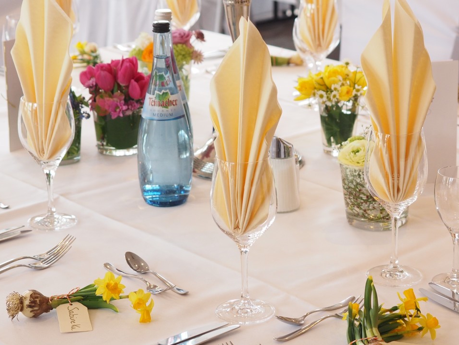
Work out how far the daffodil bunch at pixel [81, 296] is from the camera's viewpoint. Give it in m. 1.35 m
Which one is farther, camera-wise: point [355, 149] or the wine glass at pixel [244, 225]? point [355, 149]
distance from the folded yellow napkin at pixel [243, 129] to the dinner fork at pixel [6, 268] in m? 0.40 m
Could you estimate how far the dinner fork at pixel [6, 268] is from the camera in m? 1.44 m
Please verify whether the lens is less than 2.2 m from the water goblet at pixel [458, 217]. yes
